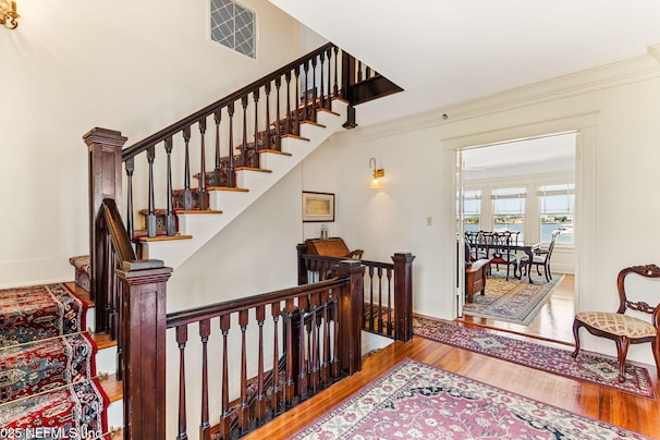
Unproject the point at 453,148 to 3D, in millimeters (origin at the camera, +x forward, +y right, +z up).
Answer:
(3856, 1521, 877)

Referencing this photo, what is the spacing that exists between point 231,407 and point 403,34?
13.1ft

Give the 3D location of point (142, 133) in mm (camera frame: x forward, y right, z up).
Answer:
(3139, -1881, 866)

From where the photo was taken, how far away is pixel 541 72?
2978 mm

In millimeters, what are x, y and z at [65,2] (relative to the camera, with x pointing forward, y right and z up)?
(2713, -2280, 1875)

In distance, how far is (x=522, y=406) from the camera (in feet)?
6.97

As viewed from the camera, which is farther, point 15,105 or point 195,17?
point 195,17

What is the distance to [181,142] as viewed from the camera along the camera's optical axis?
11.1 feet

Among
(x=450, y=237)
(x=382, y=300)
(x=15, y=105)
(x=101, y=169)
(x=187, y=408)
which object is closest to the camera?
(x=101, y=169)

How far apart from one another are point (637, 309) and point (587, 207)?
0.96 m

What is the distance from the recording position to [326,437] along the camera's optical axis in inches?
72.5

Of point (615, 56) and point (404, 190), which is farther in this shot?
point (404, 190)

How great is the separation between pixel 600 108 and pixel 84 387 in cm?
443

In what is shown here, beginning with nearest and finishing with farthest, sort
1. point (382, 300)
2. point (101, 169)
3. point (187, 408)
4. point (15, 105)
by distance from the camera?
point (101, 169)
point (15, 105)
point (187, 408)
point (382, 300)

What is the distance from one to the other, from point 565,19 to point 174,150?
3571mm

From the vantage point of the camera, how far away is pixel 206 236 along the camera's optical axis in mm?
2638

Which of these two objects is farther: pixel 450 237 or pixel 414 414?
pixel 450 237

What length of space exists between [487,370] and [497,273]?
519 centimetres

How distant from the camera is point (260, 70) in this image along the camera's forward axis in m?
4.19

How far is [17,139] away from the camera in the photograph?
8.19 feet

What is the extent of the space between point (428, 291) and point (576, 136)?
232 centimetres

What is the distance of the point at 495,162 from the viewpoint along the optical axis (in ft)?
25.0

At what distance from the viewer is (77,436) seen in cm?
138
